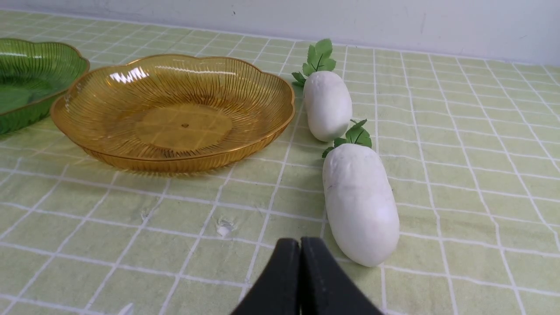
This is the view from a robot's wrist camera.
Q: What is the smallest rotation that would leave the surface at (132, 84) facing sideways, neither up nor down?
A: 49 degrees
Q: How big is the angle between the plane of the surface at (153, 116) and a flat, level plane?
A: 3 degrees
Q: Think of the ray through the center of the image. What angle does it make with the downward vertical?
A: 57 degrees
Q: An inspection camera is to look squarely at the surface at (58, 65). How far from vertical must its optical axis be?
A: 36 degrees
